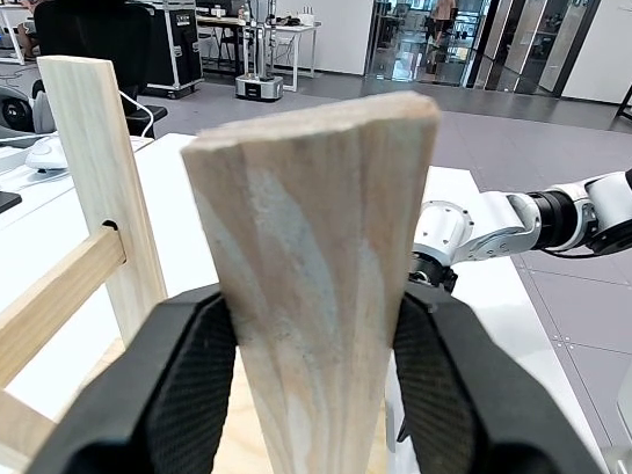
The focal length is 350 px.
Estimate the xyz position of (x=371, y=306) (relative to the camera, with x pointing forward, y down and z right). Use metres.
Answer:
(0.078, 0.016, 0.013)

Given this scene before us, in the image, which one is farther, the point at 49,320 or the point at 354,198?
the point at 49,320

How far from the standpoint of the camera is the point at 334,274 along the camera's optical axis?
7.3 centimetres

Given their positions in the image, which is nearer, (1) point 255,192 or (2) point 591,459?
(2) point 591,459

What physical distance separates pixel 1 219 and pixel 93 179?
42.4cm

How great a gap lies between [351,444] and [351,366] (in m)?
0.034

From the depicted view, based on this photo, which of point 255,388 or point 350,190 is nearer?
point 350,190

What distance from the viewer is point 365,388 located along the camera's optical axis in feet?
0.303

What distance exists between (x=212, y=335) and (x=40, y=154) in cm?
71.0

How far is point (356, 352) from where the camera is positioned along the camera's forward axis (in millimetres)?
84

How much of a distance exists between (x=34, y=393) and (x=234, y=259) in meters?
0.321

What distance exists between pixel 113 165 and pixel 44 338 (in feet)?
0.339

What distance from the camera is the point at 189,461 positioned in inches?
2.39

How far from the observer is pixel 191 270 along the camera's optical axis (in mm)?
427

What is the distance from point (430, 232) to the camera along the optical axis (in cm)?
31.4

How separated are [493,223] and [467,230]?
0.079 feet

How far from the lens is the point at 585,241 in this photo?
1.156 feet

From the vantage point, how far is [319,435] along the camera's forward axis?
96 mm

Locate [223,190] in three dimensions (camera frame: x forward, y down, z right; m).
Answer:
(0.066, -0.009, -0.017)

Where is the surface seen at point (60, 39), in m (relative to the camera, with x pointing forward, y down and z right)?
(1.479, -0.798, -1.038)

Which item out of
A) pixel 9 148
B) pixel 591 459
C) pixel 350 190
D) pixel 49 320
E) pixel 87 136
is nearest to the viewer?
pixel 591 459

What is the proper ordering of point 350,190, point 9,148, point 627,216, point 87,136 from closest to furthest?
1. point 350,190
2. point 87,136
3. point 627,216
4. point 9,148

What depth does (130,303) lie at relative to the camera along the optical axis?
0.793ft
